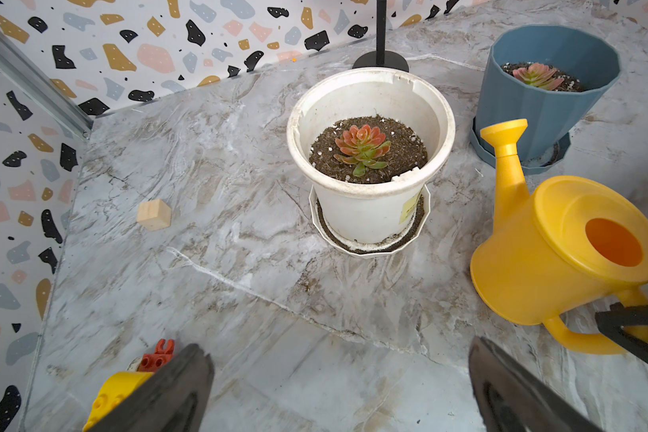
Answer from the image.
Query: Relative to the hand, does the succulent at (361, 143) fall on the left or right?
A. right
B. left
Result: A. right
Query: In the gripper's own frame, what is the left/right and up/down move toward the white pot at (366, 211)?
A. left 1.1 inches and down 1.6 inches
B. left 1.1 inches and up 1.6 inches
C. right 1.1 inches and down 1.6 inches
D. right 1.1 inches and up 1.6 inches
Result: C. right 1.1 inches and down 1.6 inches
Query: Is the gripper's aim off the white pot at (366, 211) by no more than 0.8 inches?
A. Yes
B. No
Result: B. No
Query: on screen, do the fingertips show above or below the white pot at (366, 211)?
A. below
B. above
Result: A. below
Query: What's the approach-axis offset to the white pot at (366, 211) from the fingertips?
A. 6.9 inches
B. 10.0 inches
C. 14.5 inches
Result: A. 6.9 inches
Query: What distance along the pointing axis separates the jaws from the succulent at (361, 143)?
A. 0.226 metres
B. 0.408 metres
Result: A. 0.226 metres
